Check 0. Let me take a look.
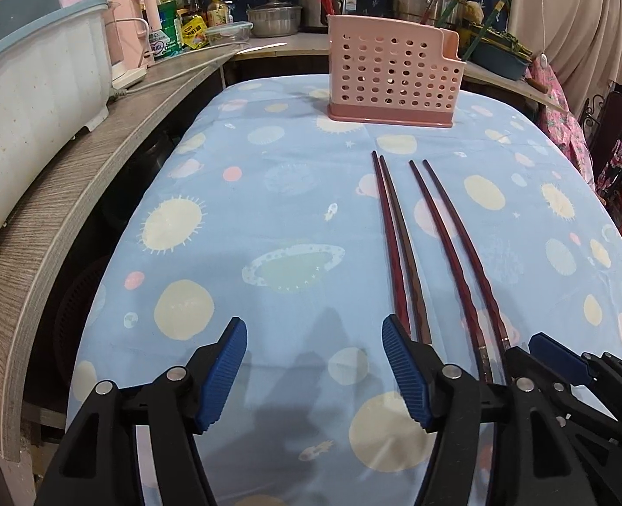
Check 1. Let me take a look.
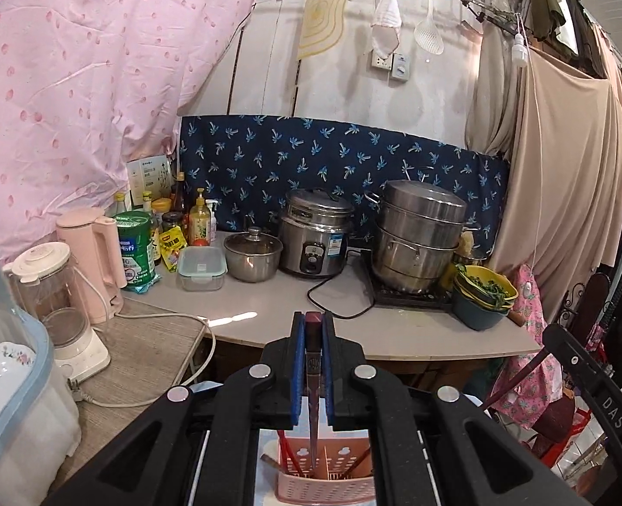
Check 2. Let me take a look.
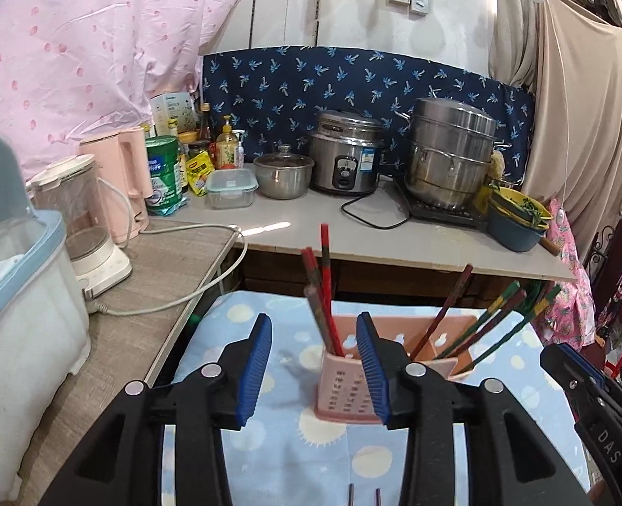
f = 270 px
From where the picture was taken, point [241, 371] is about 7.9 centimetres away.
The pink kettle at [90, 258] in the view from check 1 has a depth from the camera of 42.2 centimetres.
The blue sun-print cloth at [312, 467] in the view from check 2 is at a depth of 24.6 centimetres.
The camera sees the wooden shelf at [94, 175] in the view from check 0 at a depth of 17.5 centimetres.
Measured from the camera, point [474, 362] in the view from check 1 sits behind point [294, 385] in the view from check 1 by 72.0 centimetres.
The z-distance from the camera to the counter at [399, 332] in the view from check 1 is 69.5 centimetres.
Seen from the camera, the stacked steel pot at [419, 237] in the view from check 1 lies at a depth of 72.7 centimetres.
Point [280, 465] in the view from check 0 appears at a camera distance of 11.5 centimetres.
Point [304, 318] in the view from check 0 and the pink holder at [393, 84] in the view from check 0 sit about 29.8 centimetres from each other.
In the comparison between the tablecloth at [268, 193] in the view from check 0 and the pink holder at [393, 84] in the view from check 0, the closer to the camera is the tablecloth.
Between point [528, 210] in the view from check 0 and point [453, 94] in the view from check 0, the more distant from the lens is point [453, 94] in the view from check 0.
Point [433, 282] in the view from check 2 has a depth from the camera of 73.7 centimetres.
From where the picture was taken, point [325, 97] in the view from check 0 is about 37.8 centimetres away.
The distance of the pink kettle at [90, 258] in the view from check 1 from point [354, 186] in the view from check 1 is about 92.7 centimetres.
